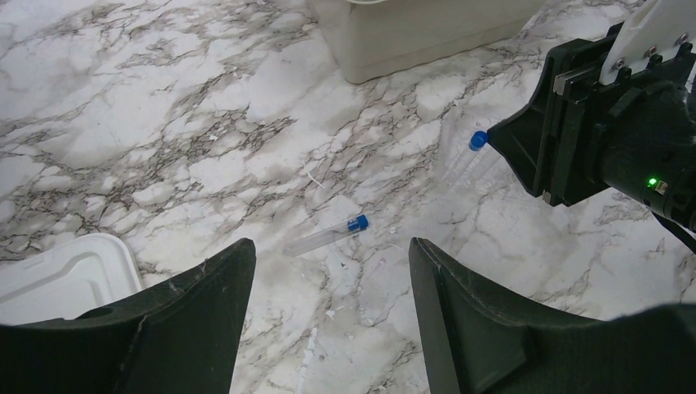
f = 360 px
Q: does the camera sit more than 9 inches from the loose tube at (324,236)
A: yep
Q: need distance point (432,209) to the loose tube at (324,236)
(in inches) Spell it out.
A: five inches
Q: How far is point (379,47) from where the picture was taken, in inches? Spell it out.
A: fourteen inches
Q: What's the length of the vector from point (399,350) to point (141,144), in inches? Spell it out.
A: thirteen inches
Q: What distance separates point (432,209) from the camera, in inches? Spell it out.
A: fifteen inches
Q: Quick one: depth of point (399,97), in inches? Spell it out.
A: sixteen inches
